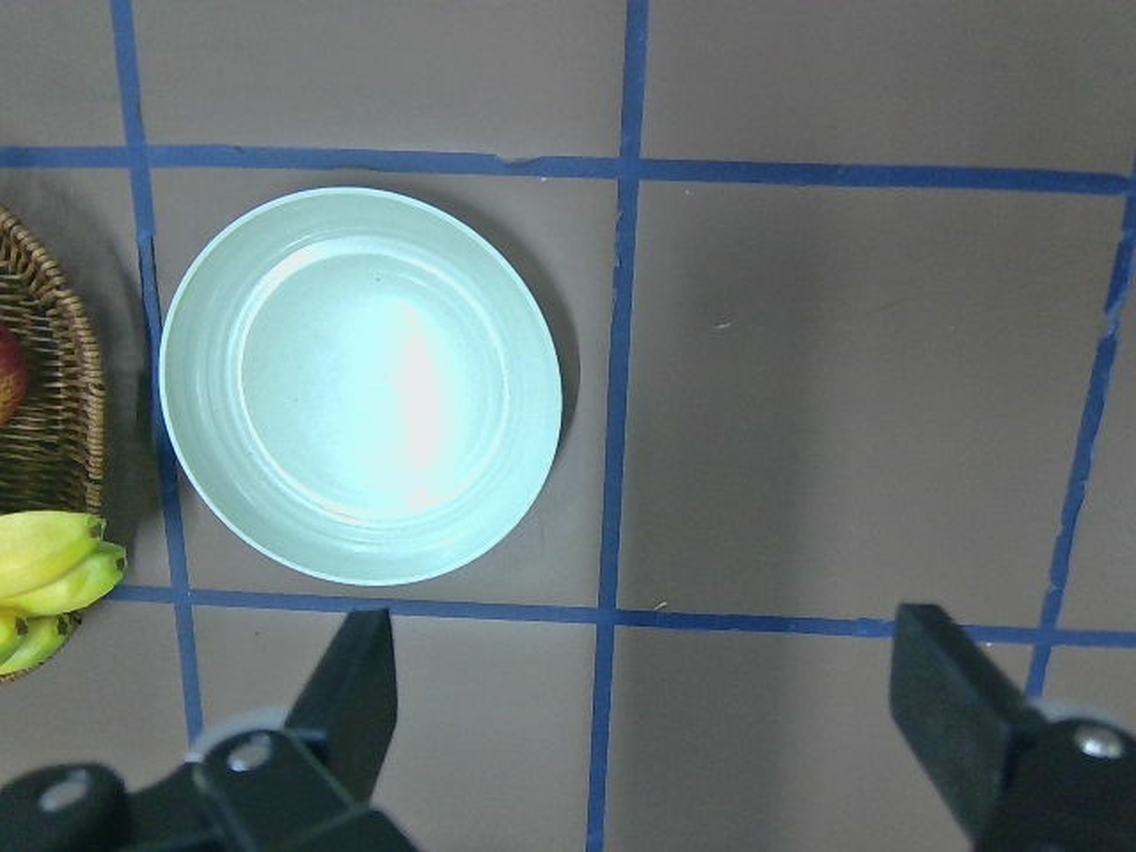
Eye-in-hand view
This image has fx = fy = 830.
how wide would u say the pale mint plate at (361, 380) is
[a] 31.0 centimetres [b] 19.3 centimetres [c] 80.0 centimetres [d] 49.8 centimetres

b

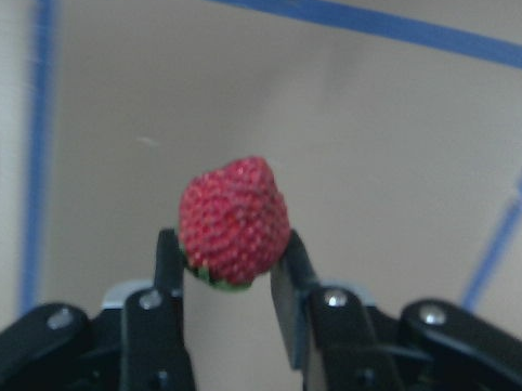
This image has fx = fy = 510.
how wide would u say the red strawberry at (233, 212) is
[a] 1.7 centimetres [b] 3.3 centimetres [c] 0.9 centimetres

b

